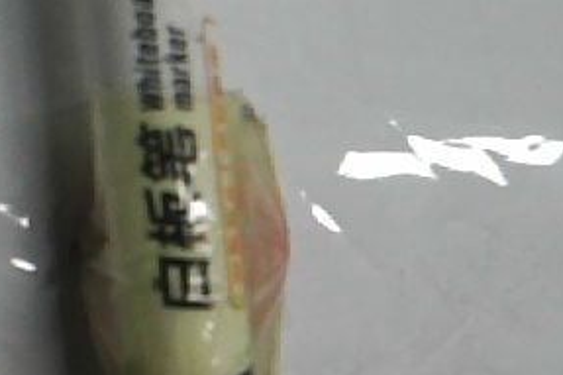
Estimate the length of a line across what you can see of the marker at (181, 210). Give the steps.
Actual span ≈ 1.7 cm
Edge pixels: (95, 217), (240, 206)
Span in pixels = sqrt((240 - 95)^2 + (217 - 206)^2) = 145 px
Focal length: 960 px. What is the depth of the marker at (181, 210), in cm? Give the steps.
Distance from the camera = focal length * actual span / span in pixels = 960 * 1.7 / 145 = 11.3 cm
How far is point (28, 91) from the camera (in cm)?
12.7
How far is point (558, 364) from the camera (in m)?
0.170
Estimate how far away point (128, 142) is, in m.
0.110
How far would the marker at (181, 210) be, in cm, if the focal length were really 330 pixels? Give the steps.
Distance from the camera = focal length * actual span / span in pixels = 330 * 1.7 / 145 = 3.9 cm
